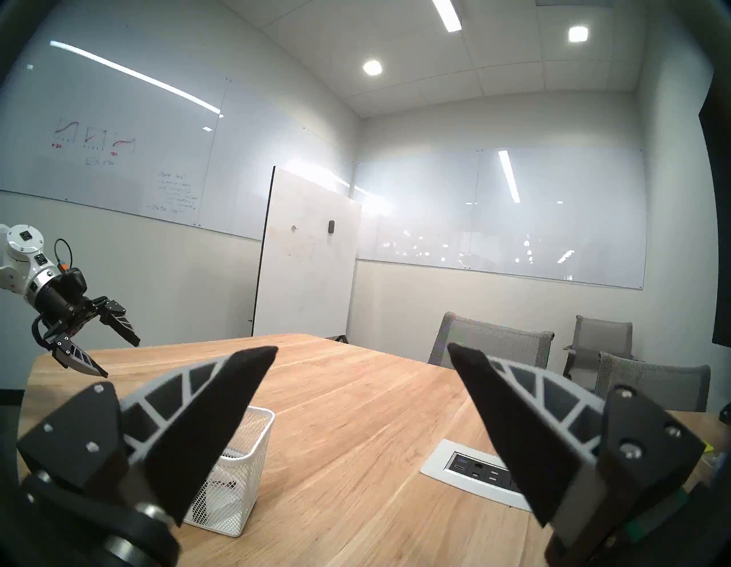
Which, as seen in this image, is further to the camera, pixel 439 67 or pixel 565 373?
pixel 439 67

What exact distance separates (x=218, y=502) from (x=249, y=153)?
2.488 meters

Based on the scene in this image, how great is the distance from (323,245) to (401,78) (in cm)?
183.8

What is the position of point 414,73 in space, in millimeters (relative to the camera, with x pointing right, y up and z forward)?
(514, 1960, 2482)

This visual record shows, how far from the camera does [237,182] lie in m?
2.180

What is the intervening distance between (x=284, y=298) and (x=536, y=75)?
3.022 meters

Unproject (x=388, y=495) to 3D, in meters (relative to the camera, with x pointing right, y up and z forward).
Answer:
(0.035, -0.282, 0.324)

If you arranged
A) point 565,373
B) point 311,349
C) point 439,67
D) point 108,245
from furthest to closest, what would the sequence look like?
point 439,67 → point 565,373 → point 108,245 → point 311,349

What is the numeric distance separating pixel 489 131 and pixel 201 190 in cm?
264.5

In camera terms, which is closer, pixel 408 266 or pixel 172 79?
pixel 172 79

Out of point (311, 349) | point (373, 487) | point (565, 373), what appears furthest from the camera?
point (565, 373)

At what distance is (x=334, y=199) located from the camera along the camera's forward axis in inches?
106.80

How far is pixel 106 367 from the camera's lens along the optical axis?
1.712 ft

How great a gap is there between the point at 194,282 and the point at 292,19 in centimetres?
227.4

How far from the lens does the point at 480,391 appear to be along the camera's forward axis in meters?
0.087

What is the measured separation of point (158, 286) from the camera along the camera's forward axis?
1.770 meters

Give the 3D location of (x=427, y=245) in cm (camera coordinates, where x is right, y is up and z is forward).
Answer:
(68.5, 32.0, 283.8)

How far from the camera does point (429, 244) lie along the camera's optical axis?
111.26 inches

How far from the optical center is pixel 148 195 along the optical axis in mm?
1650

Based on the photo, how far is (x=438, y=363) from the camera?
46.51 inches

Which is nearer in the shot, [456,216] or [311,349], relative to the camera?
[311,349]

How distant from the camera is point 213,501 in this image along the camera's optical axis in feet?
0.717

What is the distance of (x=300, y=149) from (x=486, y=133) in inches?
72.71
